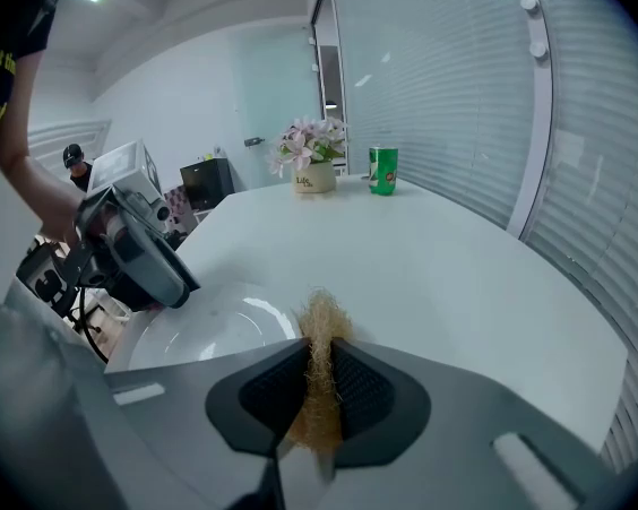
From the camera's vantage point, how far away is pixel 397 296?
0.152m

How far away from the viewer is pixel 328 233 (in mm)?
261

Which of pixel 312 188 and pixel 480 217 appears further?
pixel 312 188

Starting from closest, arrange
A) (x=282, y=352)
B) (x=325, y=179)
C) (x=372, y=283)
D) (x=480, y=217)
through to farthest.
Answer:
(x=282, y=352)
(x=372, y=283)
(x=480, y=217)
(x=325, y=179)

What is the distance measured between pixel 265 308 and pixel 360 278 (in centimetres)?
10.0

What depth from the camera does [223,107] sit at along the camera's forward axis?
137.4cm

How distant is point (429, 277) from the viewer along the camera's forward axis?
165mm

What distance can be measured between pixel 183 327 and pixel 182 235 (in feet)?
8.931

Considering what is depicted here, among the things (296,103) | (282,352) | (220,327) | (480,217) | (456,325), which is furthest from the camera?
(296,103)

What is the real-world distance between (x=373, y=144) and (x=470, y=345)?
0.891m

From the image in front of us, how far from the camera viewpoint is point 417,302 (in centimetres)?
14.3

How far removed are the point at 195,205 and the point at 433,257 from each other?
2199 mm

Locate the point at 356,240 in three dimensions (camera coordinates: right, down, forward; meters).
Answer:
(0.054, -0.021, 0.238)

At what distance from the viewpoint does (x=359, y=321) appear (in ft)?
0.449

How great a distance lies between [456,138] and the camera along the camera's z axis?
307mm

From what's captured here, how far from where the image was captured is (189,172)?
1.443m

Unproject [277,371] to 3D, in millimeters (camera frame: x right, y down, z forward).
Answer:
(-19, 53, 68)

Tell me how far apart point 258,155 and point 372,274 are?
2104 mm

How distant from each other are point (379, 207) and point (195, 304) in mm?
337

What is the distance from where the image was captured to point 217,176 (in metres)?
1.539

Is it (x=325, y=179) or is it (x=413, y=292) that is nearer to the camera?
(x=413, y=292)

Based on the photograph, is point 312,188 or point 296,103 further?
point 296,103

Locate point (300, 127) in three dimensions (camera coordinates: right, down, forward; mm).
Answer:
(-45, -294, 338)
